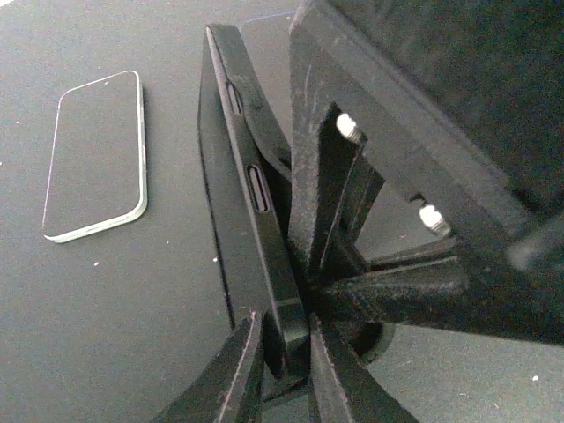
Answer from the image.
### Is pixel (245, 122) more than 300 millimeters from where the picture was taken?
no

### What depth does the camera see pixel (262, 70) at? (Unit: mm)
About 267 millimeters from the camera.

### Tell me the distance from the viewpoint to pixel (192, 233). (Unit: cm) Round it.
About 21 centimeters.

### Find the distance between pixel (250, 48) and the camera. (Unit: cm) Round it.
It's roughly 28 centimeters from the lens.

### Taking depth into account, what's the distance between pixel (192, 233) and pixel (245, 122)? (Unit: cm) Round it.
Around 11 centimeters.

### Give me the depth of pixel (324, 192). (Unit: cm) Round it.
The camera is 8 centimeters from pixel (324, 192).

